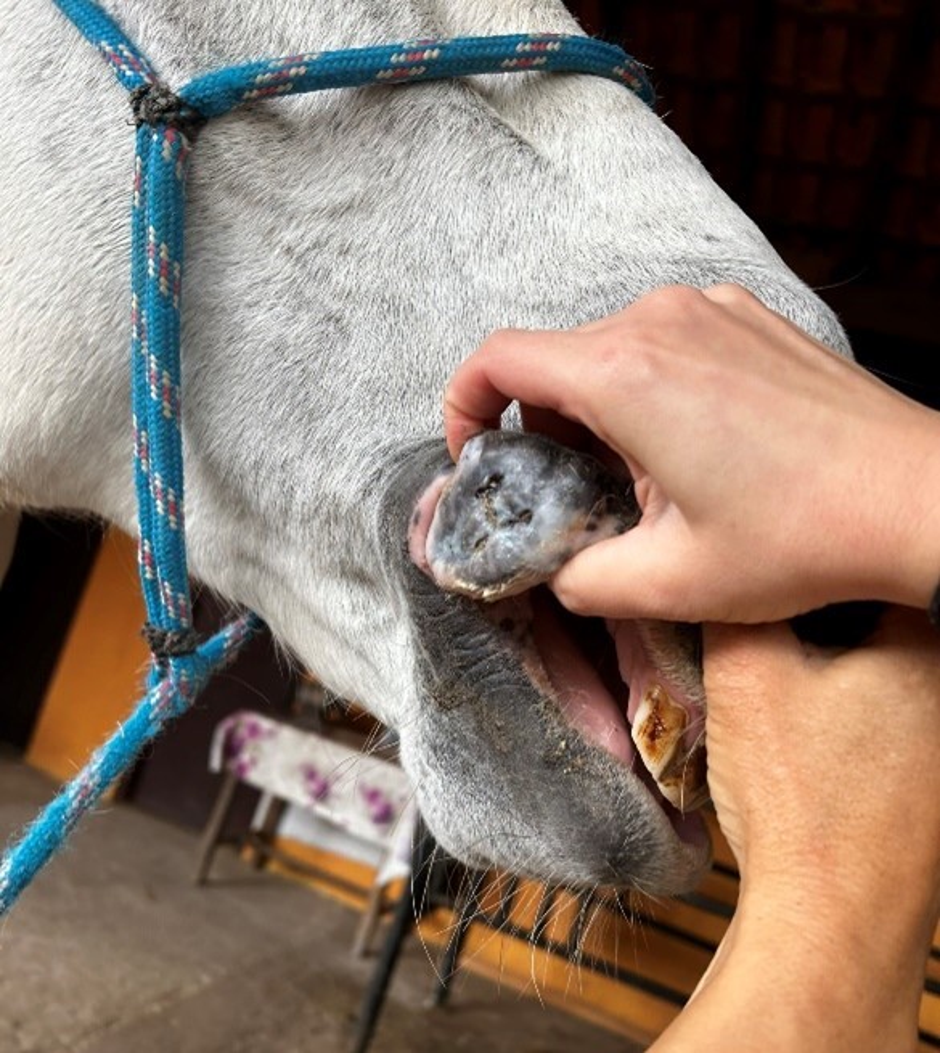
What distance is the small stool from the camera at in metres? 4.74 meters
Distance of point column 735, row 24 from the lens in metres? 4.43 meters
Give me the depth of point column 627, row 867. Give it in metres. 1.16 meters
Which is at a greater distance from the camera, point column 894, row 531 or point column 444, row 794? Point column 444, row 794
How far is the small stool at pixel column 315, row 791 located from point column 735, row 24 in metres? 2.24 meters
